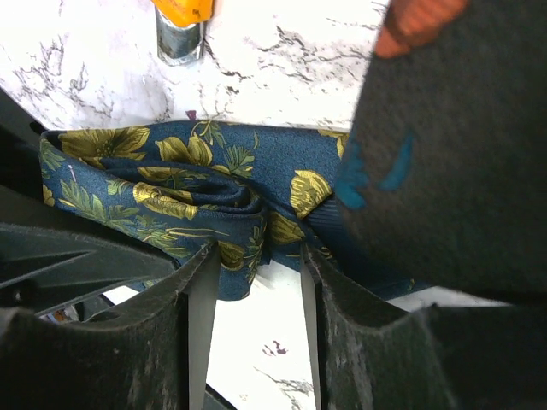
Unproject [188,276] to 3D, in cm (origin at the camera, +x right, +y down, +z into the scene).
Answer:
(-2.7, 2.1, 10.2)

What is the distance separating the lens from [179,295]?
0.290 ft

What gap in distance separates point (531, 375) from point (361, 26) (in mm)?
107

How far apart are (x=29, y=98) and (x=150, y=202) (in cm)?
21.3

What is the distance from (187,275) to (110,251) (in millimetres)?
66

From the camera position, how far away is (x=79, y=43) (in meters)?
0.20

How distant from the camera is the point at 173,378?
0.08 m

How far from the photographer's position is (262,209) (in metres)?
0.14

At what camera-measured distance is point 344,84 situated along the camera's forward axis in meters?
0.12

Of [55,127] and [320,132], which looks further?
[55,127]

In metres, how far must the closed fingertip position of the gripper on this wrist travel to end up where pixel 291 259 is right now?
0.01

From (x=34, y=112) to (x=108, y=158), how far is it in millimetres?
179

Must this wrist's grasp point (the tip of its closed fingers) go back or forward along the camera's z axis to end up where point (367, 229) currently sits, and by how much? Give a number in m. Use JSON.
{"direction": "back", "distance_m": 0.029}

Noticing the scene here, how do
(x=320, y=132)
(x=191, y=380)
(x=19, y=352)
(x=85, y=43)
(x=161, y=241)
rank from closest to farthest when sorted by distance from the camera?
1. (x=19, y=352)
2. (x=191, y=380)
3. (x=320, y=132)
4. (x=161, y=241)
5. (x=85, y=43)

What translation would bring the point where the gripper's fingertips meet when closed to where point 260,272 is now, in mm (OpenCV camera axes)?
(-3, 15, 30)

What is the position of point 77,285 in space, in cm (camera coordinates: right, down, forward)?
(-9.7, 3.8, 16.2)

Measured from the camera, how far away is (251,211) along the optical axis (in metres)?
0.14

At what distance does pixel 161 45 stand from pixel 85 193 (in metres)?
0.07

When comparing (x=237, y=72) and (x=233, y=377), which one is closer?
(x=237, y=72)

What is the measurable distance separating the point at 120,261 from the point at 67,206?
0.116 feet

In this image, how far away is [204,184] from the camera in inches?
5.94

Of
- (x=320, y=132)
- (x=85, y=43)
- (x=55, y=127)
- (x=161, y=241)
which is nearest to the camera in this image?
(x=320, y=132)

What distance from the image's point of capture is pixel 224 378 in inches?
9.64

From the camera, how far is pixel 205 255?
0.406 feet

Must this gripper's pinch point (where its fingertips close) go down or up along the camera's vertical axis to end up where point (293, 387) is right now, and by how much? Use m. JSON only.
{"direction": "down", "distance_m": 0.088}

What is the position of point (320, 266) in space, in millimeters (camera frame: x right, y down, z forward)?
(15, 20, 111)

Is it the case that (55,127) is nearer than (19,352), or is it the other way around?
(19,352)
